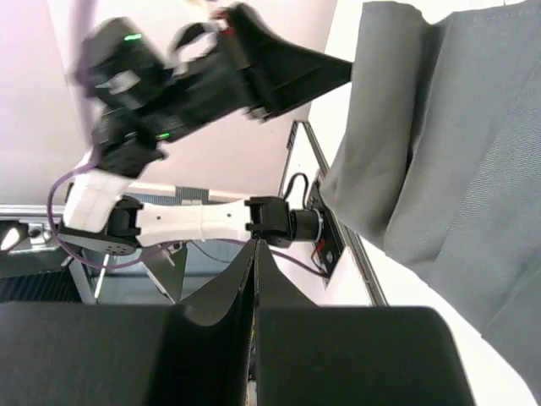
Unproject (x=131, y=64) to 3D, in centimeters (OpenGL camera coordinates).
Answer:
(-11.8, 12.1, -27.7)

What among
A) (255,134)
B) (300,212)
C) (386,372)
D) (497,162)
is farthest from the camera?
(255,134)

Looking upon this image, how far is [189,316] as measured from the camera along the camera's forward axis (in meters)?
0.041

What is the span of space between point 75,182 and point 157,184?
51.1cm

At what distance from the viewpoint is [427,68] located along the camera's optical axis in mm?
289

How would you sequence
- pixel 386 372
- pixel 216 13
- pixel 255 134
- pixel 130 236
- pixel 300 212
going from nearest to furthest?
1. pixel 386 372
2. pixel 216 13
3. pixel 130 236
4. pixel 300 212
5. pixel 255 134

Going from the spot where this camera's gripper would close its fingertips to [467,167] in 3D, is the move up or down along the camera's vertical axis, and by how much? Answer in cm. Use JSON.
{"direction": "up", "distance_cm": 4.7}

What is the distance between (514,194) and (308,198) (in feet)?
1.701

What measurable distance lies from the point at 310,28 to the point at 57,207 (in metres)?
0.723

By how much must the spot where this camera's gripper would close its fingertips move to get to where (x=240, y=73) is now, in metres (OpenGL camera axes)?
(-0.020, 0.135, -0.141)

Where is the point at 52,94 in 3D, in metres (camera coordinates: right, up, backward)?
(-0.481, 0.251, -0.723)

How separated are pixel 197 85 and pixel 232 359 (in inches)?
11.17

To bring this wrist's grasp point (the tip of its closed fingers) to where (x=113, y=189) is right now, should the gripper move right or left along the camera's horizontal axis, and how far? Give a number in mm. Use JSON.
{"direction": "left", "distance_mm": 199}

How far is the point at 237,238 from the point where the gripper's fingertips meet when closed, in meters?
0.447

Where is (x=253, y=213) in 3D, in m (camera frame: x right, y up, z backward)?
(-0.032, -0.010, -0.596)

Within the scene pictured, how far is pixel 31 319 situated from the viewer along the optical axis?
3.2cm

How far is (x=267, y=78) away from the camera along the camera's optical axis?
29.9 centimetres

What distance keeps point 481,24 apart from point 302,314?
0.293 m

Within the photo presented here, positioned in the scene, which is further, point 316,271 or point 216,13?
point 316,271

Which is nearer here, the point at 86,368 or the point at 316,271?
the point at 86,368

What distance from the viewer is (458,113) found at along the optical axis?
25.7cm

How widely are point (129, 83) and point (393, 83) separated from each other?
22.6 centimetres

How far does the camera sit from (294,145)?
867 mm

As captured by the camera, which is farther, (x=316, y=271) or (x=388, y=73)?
(x=316, y=271)

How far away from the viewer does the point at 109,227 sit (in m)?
0.540

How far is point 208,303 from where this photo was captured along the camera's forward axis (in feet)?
0.254

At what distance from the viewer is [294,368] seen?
30 mm
